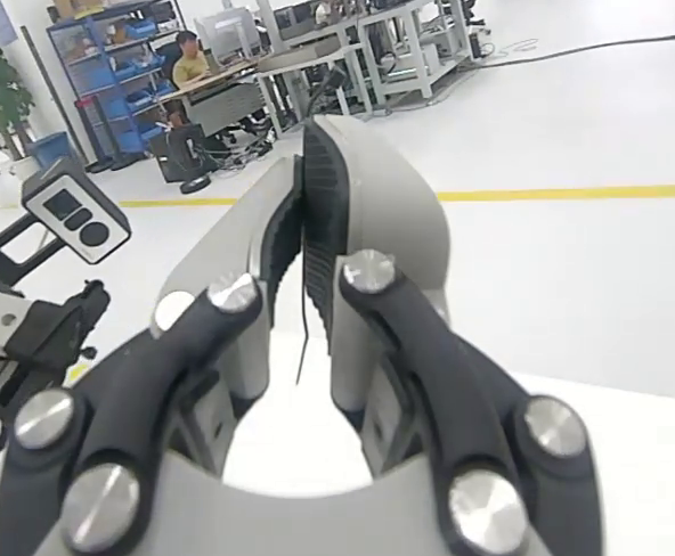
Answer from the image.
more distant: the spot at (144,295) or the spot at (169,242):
The spot at (169,242).
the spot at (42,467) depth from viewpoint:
7 centimetres.
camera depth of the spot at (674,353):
141 centimetres.
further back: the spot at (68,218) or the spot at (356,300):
The spot at (68,218).
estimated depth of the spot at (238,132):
437 centimetres.
